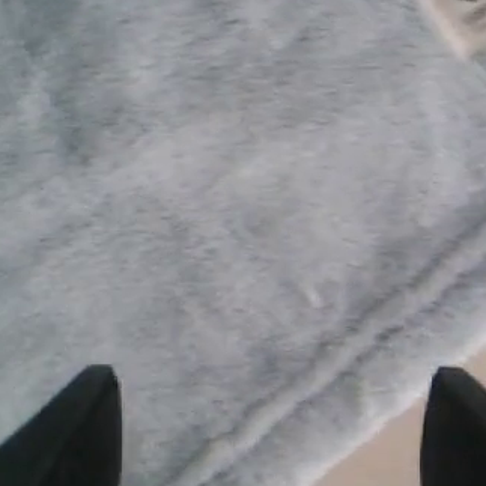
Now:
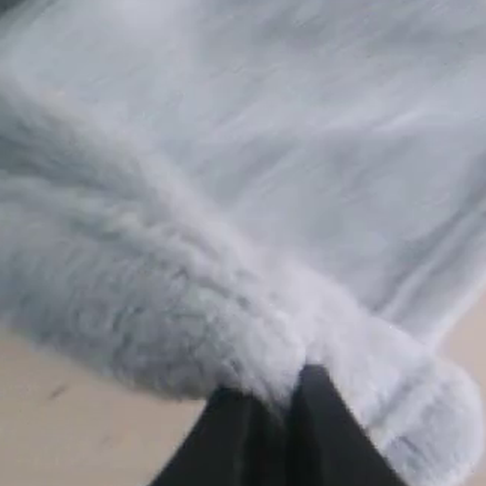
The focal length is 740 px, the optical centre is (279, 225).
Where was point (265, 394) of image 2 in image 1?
moved
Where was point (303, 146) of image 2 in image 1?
[434, 120]
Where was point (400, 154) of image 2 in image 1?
out of view
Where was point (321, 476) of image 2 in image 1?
on the gripper
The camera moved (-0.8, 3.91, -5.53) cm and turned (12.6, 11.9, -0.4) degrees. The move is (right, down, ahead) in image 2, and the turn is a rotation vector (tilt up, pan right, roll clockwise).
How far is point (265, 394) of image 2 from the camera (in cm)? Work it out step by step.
Same point in image 1: it moved, so can't triangulate
Depth by eye ~ 10.7 cm
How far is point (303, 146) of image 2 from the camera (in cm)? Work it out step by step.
Same point in image 1: (434, 120)
Lens distortion: small
With the camera's turn undone = (434, 120) rotated by (-12.6, -11.9, 0.4) degrees = (277, 285)
Disparity in y = 285 - 146 = 139 px
Pixels from centre = 285 - 225 = 60 px
Depth = (focal length * move down - pixels from centre * move ahead) / disparity = (740 * 3.91 - 60 * (-5.53)) / 139 = (2893.4 - (-331.8)) / 139 = 3225.2 / 139 = 23.2 cm
